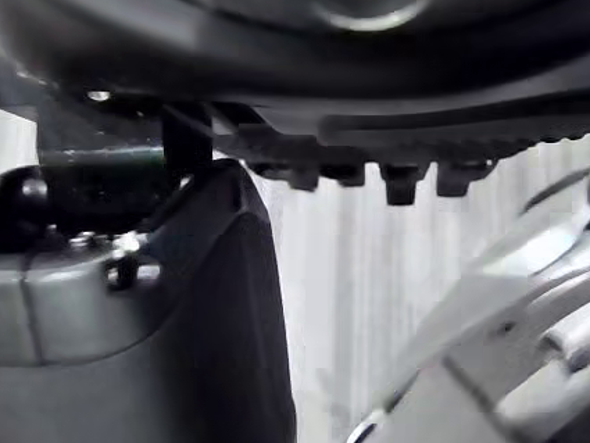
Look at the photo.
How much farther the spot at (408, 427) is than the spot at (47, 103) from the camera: 2.6 inches.
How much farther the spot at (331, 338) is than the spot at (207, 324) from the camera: 21.7 inches.
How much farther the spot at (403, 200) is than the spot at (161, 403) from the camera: 2.1 inches.
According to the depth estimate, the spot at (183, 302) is 2.5 inches from the camera.
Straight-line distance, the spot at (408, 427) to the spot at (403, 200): 2.9 inches.
